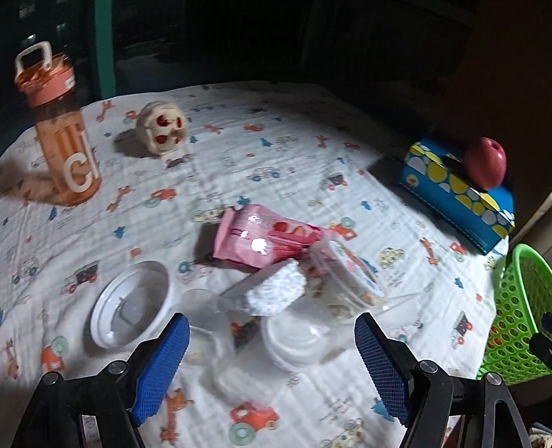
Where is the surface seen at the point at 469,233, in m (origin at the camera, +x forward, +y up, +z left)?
(0.347, -0.007, -0.334)

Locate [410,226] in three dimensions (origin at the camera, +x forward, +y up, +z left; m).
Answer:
(0.353, 0.001, -0.207)

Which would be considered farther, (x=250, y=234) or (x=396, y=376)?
(x=250, y=234)

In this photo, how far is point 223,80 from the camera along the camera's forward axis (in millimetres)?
597

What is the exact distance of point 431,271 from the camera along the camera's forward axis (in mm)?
296

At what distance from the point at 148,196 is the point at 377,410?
1.201 feet

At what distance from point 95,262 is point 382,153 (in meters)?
0.54

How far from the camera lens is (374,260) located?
0.30 m

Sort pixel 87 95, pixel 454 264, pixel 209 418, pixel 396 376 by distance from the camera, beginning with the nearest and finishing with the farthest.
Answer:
pixel 396 376
pixel 209 418
pixel 454 264
pixel 87 95

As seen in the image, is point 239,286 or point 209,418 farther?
point 239,286

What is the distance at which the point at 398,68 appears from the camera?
21.67 inches

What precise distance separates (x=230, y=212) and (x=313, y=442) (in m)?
0.24

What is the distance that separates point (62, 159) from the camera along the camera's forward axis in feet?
0.76

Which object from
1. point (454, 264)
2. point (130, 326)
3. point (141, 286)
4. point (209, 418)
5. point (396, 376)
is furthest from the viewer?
point (454, 264)

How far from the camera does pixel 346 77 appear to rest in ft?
2.27

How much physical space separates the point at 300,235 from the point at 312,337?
0.12 m

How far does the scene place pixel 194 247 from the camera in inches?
10.62

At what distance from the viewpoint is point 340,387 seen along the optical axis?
0.19 metres

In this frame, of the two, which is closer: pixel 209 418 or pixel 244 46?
pixel 209 418

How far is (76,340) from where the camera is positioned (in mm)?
171

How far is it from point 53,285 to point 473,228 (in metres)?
0.60

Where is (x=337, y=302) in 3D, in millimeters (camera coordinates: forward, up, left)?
(194, -63, -50)

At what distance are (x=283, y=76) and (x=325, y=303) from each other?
737 mm
